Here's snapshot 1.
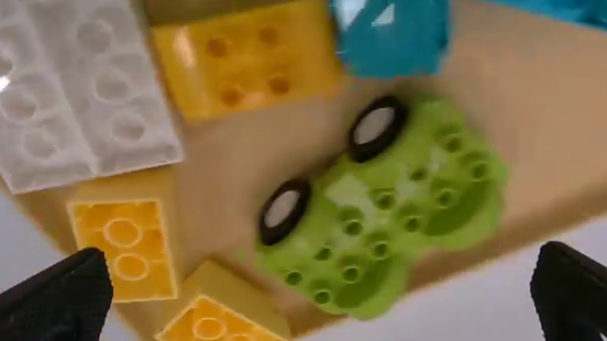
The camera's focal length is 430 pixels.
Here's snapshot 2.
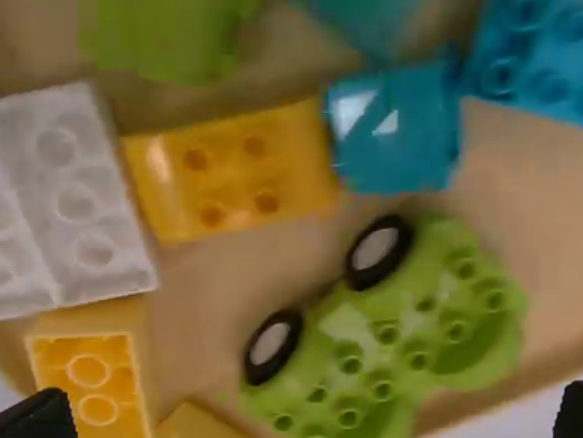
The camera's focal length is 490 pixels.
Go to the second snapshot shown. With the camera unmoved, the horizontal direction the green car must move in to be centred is left.
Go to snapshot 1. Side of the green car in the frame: right.
